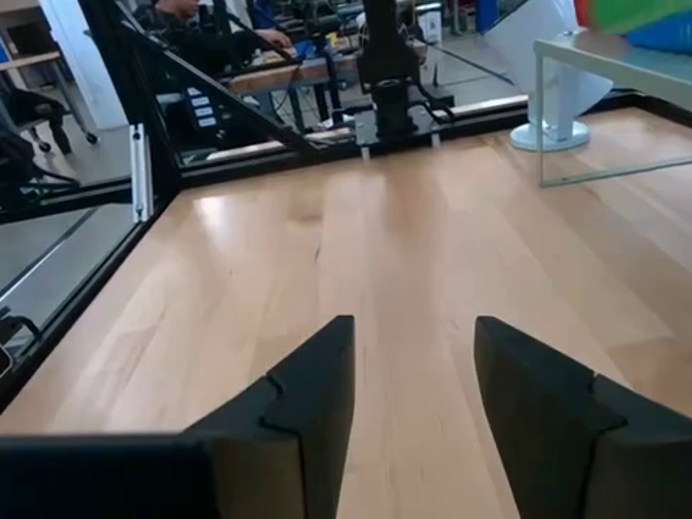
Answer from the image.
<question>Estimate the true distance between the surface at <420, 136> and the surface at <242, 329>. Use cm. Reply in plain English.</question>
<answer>Going straight from the surface at <420, 136> to the surface at <242, 329> covers 43.7 cm.</answer>
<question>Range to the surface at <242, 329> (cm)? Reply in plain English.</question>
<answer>Looking through the camera, the surface at <242, 329> is about 38.4 cm away.</answer>
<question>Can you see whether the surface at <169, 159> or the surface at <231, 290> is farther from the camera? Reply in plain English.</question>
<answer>Of the two, the surface at <169, 159> and the surface at <231, 290>, the farther is the surface at <169, 159>.</answer>
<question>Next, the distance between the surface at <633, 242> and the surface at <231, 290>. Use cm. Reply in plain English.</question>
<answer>Going straight from the surface at <633, 242> to the surface at <231, 290> covers 35.5 cm.</answer>
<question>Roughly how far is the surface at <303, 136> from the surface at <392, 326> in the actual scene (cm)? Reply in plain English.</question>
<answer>The segment joining the surface at <303, 136> and the surface at <392, 326> has a length of 47.7 cm.</answer>
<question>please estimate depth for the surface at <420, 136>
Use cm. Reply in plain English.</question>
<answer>The camera sees the surface at <420, 136> at a depth of 69.3 cm.</answer>
